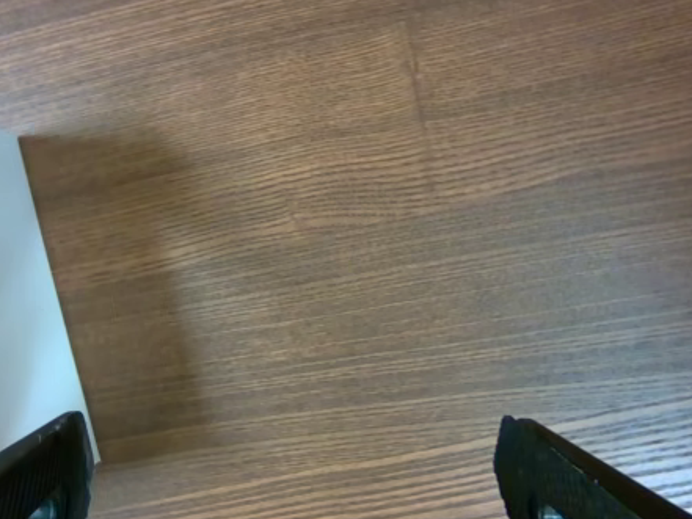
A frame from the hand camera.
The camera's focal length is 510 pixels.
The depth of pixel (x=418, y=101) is 27.1 centimetres.
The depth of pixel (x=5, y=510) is 6.4 centimetres.
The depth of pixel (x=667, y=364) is 26.6 centimetres.
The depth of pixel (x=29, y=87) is 27.1 centimetres.
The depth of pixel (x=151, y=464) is 26.3 centimetres.
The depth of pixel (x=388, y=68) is 27.1 centimetres.
